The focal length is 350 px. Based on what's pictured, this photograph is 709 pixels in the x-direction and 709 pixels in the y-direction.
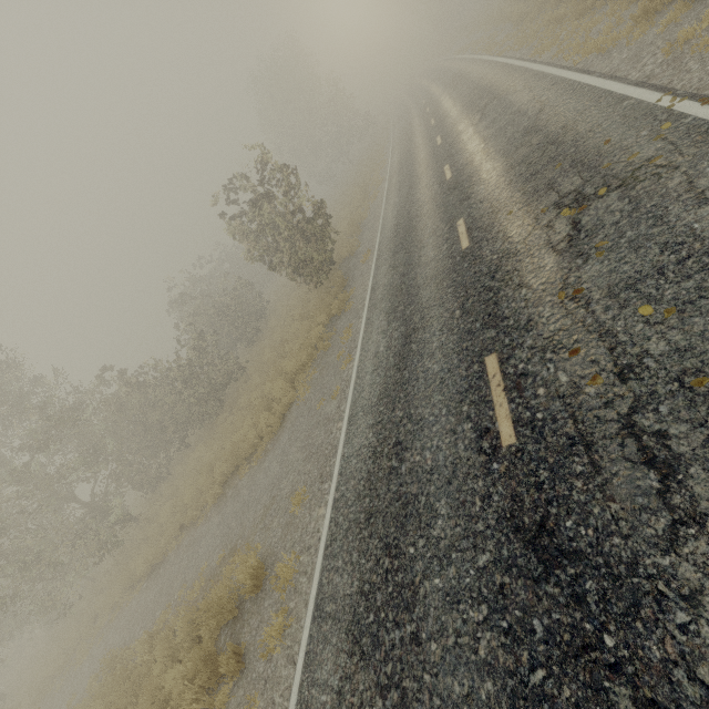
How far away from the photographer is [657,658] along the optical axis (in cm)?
229

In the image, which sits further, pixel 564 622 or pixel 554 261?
pixel 554 261

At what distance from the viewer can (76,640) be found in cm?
1681

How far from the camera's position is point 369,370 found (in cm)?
814

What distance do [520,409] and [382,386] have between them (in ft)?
10.8

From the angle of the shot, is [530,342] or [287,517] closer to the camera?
[530,342]

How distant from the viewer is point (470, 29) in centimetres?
2898

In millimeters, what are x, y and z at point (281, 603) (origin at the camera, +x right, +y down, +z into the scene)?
(-1252, 4292, 6117)

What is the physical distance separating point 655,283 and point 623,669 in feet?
11.6

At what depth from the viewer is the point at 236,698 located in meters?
5.64

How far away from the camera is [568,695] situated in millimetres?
2504

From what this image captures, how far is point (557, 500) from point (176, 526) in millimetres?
14740

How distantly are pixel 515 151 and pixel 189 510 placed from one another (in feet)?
51.9

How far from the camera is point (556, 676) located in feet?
8.56

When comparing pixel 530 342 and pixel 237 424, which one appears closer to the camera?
pixel 530 342

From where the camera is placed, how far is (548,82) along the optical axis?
969cm

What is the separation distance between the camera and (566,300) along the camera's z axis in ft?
15.1

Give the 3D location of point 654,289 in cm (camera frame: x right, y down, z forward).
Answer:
(320, -69, 379)

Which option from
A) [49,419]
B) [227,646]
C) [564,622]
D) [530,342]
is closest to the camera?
[564,622]

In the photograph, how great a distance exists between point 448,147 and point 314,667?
1556cm

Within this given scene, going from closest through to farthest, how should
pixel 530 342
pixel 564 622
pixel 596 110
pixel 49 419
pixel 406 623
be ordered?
pixel 564 622, pixel 406 623, pixel 530 342, pixel 596 110, pixel 49 419

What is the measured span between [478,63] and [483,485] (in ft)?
77.4

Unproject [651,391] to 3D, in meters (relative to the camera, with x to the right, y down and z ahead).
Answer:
(2.70, 0.34, 3.22)
